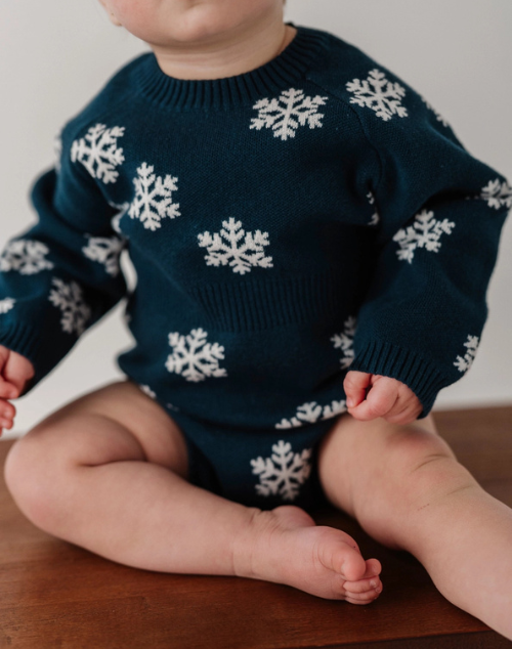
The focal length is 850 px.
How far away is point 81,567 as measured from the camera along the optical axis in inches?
33.9

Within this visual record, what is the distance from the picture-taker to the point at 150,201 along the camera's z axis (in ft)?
2.85

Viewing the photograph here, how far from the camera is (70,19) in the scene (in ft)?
4.01

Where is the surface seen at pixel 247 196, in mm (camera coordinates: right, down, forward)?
(-9, -127, 839)

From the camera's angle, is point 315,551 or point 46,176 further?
point 46,176

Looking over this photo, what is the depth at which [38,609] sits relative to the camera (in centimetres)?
79

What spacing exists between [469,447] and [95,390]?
466 mm

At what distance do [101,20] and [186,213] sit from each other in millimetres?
508

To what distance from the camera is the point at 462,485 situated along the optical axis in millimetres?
771

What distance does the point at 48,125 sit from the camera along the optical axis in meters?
1.28

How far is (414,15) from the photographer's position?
123 cm

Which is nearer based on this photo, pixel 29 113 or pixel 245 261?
pixel 245 261

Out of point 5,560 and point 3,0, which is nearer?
point 5,560

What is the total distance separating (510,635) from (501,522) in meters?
0.09

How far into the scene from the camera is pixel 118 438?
2.98ft

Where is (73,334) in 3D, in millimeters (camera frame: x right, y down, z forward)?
(-209, 11, 973)

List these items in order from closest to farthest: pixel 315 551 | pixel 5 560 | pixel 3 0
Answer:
1. pixel 315 551
2. pixel 5 560
3. pixel 3 0

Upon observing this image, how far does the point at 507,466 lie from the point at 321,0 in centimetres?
69

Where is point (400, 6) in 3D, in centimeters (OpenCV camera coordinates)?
(21, -46, 122)

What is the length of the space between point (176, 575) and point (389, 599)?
0.21m

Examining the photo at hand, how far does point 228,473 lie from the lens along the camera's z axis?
0.93 m

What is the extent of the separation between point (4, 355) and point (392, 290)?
0.41m

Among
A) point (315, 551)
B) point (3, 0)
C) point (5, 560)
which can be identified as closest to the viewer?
point (315, 551)
